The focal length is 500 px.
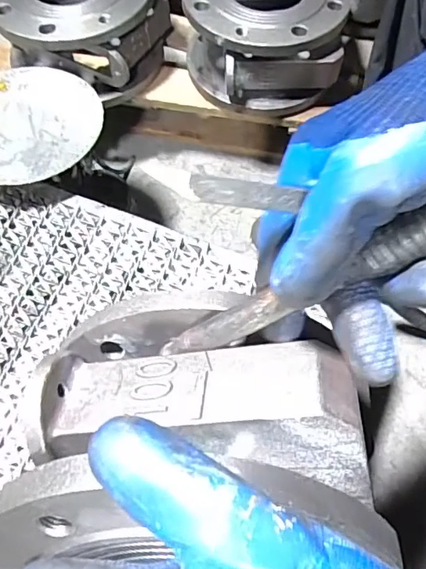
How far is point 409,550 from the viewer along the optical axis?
1.869 ft

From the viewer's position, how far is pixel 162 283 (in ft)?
1.646

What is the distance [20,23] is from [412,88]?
55.6 centimetres

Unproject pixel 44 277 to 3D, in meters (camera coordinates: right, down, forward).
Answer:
(-0.167, -0.007, 0.507)

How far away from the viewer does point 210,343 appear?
25.4 cm

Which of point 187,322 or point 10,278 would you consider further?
point 10,278

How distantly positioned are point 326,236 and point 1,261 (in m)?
0.420

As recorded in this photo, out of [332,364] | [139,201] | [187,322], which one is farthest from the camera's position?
[139,201]

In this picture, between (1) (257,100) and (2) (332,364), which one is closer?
(2) (332,364)

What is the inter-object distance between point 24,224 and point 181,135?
369mm

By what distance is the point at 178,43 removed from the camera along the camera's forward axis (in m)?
0.766

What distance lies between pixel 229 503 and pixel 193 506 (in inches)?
0.48

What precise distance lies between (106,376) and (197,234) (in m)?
0.523

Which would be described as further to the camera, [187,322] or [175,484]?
[187,322]

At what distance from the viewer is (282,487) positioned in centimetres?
20.0

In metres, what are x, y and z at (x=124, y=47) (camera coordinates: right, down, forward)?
(-0.113, -0.305, 0.639)

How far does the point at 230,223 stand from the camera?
770mm

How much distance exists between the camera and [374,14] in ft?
2.355

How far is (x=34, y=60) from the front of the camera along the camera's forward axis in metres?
0.690

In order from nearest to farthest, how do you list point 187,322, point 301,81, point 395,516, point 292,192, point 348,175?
point 348,175 → point 292,192 → point 187,322 → point 395,516 → point 301,81

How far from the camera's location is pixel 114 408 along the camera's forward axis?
242 mm

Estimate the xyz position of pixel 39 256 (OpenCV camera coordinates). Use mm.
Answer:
(-175, -29, 517)

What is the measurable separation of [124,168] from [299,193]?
63.8 cm
